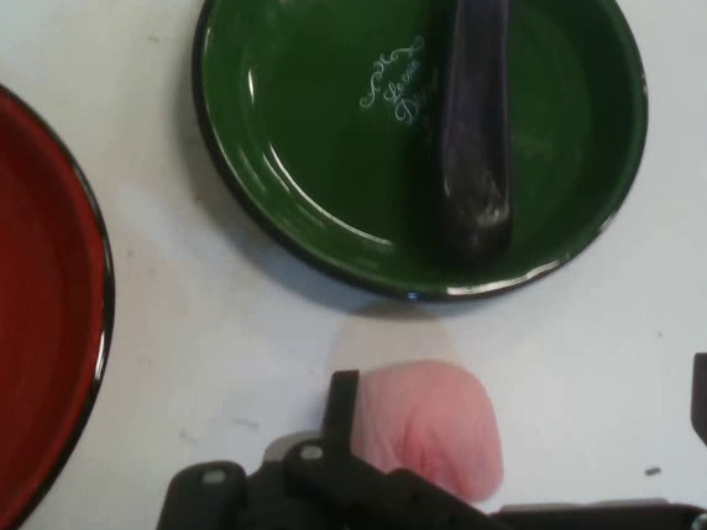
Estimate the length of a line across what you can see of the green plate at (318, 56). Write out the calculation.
Physical size ≈ 21.7 cm
Opposite edges: (203, 130), (645, 130)
Size in the image = 645 − 203 = 442 px
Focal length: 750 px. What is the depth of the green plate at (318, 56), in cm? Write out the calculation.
Depth = focal length × physical size / size in the image = 750 × 21.7 / 442 = 36.8 cm
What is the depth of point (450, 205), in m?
0.346
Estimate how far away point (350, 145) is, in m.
0.380
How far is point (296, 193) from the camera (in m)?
0.364
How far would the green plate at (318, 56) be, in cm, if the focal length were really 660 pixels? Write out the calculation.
Depth = focal length × physical size / size in the image = 660 × 21.7 / 442 = 32.4 cm
